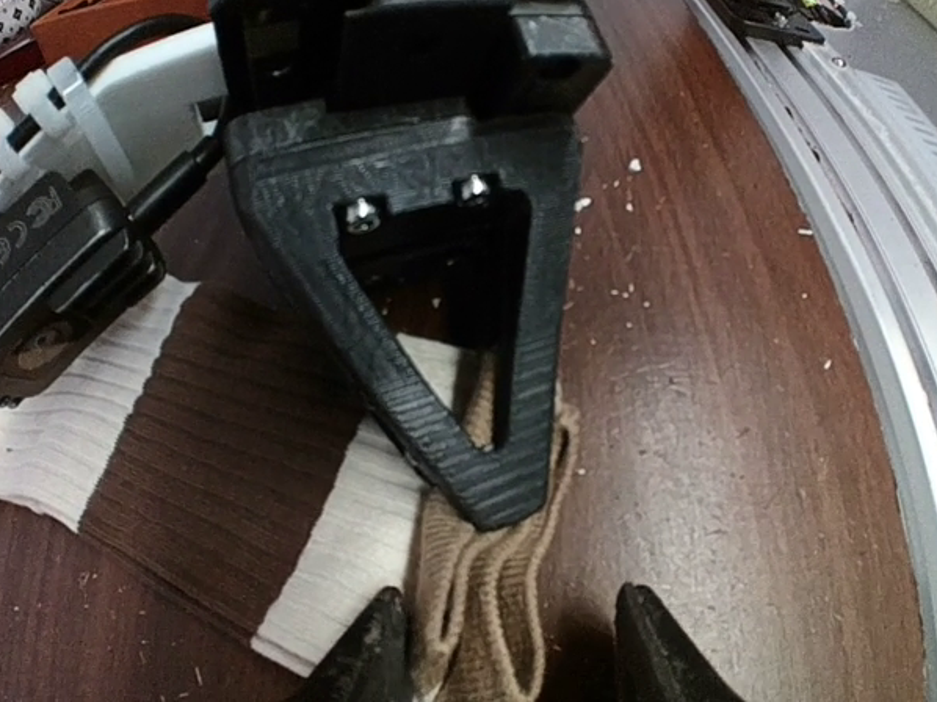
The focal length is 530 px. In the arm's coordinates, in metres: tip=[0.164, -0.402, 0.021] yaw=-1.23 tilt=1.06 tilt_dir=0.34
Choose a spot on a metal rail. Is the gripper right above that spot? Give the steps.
Metal rail: pixel (917, 358)
Where the gripper would land: (513, 610)
Offset right in the image ≈ 0.137 m
Offset up in the image ≈ 0.066 m
Image right, in the arm's axes = (cos(yaw), sin(yaw)) = (cos(-1.23), sin(-1.23)) = (0.334, -0.942)
Image up, in the arm's axes = (-sin(yaw), cos(yaw)) = (0.942, 0.334)
Move = offset right × image right + offset up × image up = 0.137 × (0.334, -0.942) + 0.066 × (0.942, 0.334) = (0.108, -0.107) m
Target = tip + move = (0.164, -0.402) + (0.108, -0.107) = (0.272, -0.509) m
Distance to move = √(0.108² + (-0.107)²) = 0.152 m
Lined up (within 0.02 m)? 0.152 ≥ 0.02, so no
